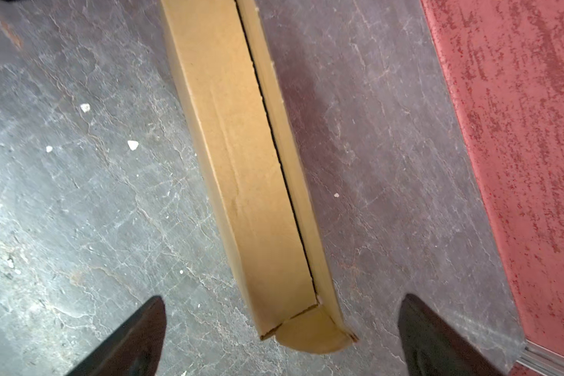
the box at (x=230, y=96) lateral side	left
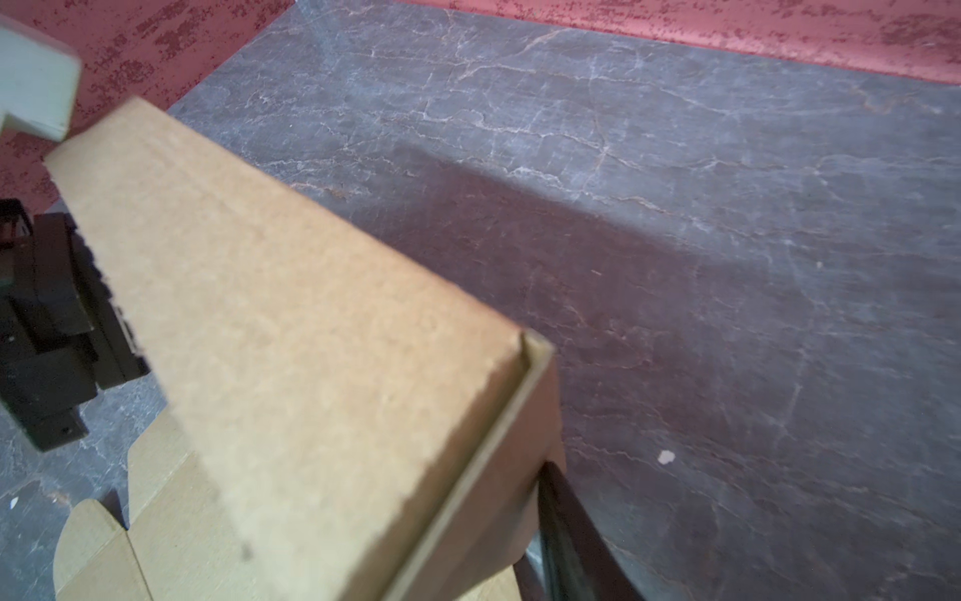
the cardboard at (x=362, y=399) lateral side	left
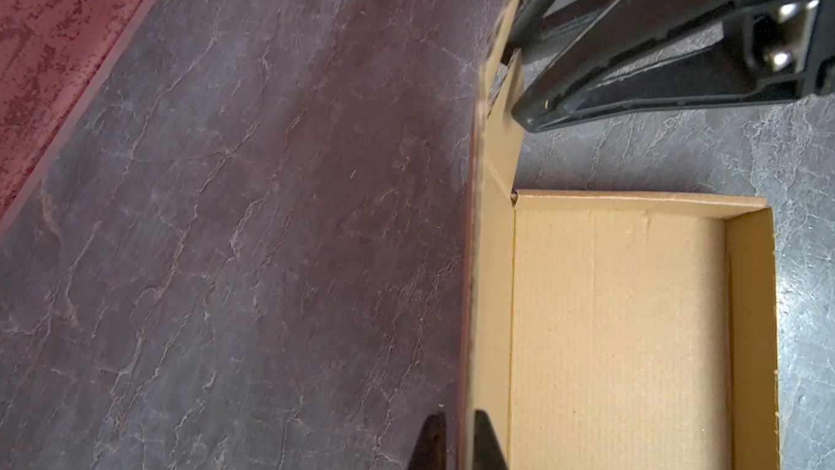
the box at (x=620, y=296) lateral side	right
